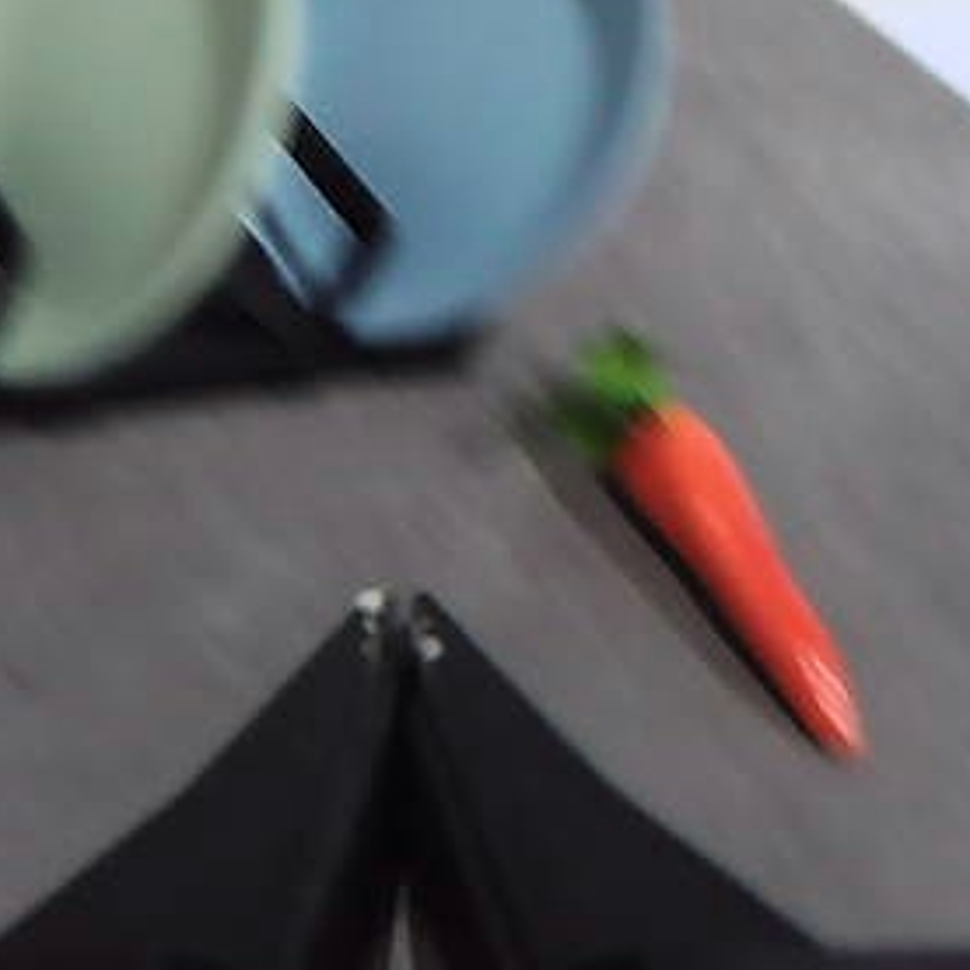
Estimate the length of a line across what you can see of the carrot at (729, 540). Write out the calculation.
Actual size ~ 16.2 cm
Edge pixels: (582, 358), (854, 696)
Apparent size = sqrt((854 - 582)**2 + (696 - 358)**2) = 434 px
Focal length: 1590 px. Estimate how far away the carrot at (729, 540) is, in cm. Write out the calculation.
Distance = focal length * actual size / apparent size = 1590 * 16.2 / 434 = 59.4 cm
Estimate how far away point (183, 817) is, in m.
0.09
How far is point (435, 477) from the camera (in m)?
0.59
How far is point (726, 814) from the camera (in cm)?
50.8
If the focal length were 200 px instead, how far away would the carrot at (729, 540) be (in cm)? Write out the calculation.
Distance = focal length * actual size / apparent size = 200 * 16.2 / 434 = 7.5 cm
